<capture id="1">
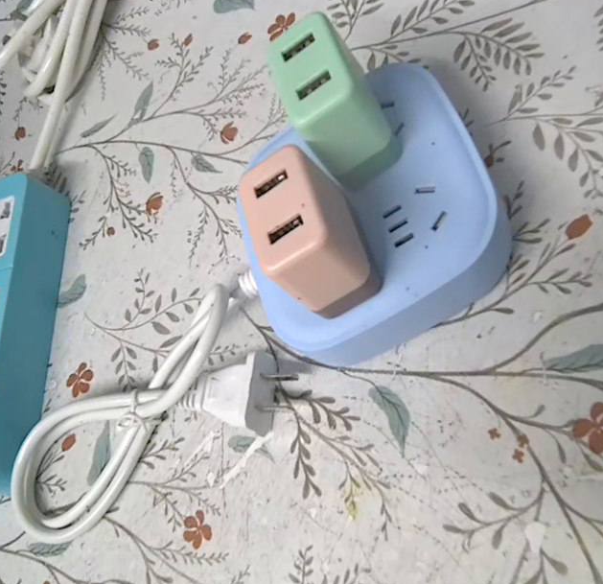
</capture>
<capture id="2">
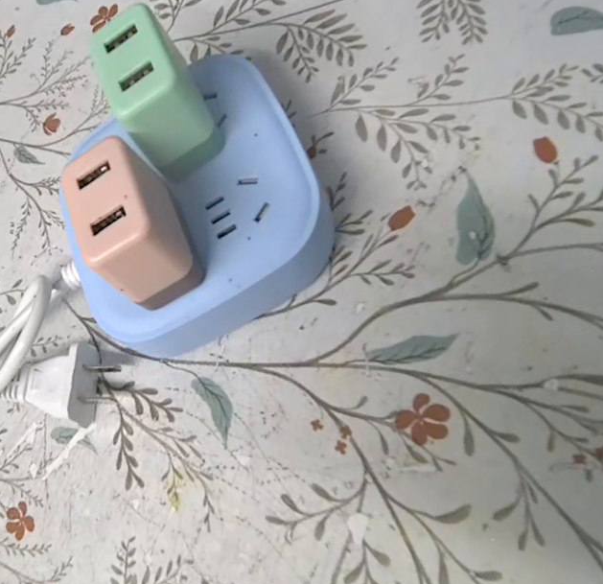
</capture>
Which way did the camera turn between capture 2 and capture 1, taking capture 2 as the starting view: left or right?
left

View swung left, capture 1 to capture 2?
no

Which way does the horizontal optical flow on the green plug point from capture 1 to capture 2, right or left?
left

